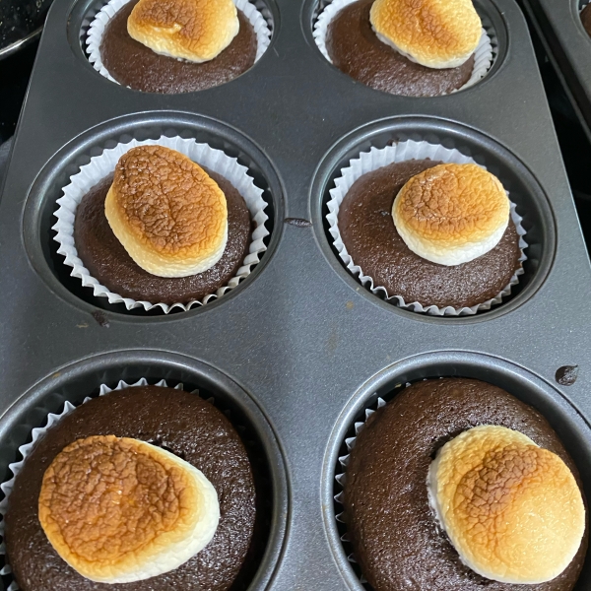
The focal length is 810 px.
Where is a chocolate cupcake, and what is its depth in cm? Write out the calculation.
Pixel: (161, 225)
Edge pixels: (54, 229), (265, 219)
Span in pixels = sqrt((265 - 54)**2 + (229 - 219)**2) = 211 px
Physical span ~ 5.9 cm
Distance from the camera = focal length * physical span / span in pixels = 810 * 5.9 / 211 = 22.6 cm
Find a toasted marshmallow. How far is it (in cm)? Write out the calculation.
Pixel: (125, 508)
Edge pixels: (40, 496), (218, 520)
Span in pixels = sqrt((218 - 40)**2 + (520 - 496)**2) = 180 px
Physical span ~ 4.1 cm
Distance from the camera = focal length * physical span / span in pixels = 810 * 4.1 / 180 = 18.4 cm
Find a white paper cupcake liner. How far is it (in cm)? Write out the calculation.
Pixel: (107, 169)
Edge pixels: (54, 225), (263, 201)
Span in pixels = sqrt((263 - 54)**2 + (225 - 201)**2) = 210 px
Physical span ~ 6.2 cm
Distance from the camera = focal length * physical span / span in pixels = 810 * 6.2 / 210 = 23.9 cm
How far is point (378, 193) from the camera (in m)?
0.240
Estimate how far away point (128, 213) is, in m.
0.215
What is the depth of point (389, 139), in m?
0.247
